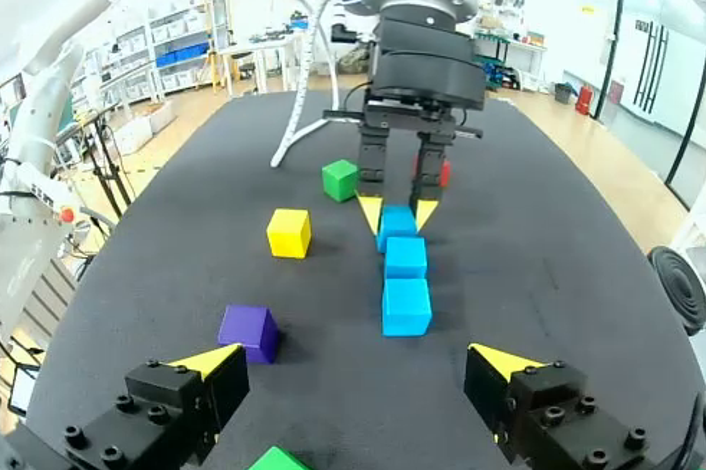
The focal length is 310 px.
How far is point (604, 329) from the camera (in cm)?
20.4
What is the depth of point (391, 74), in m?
0.161
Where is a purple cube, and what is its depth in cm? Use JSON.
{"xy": [248, 325], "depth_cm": 18.0}
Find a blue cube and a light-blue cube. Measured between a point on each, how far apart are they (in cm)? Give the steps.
Blue cube: at (397, 223), depth ≈ 25.9 cm
Light-blue cube: at (407, 302), depth ≈ 19.8 cm
Difference across the image ≈ 5.6 cm
Depth difference = 25.9 - 19.8 = 6.1 cm
Distance = √(difference across the image² + depth difference²) = √(5.6² + 6.1²) = 8.3 cm
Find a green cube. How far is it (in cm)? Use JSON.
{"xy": [340, 174], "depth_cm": 30.9}
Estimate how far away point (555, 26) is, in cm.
313.8
